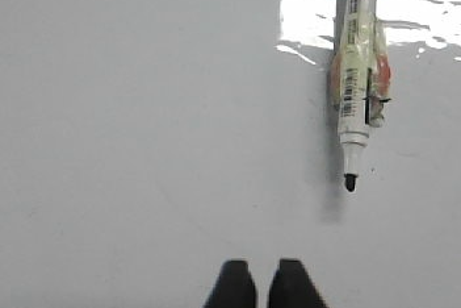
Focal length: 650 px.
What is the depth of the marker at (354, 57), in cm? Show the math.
Actual size ~ 2.6 cm
Endpoints: (331, 57), (386, 57)
Apparent size = 386 - 331 = 55 px
Depth = focal length * actual size / apparent size = 650 * 2.6 / 55 = 30.7 cm
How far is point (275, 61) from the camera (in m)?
0.330
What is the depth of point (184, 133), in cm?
31.6
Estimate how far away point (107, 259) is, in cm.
29.6
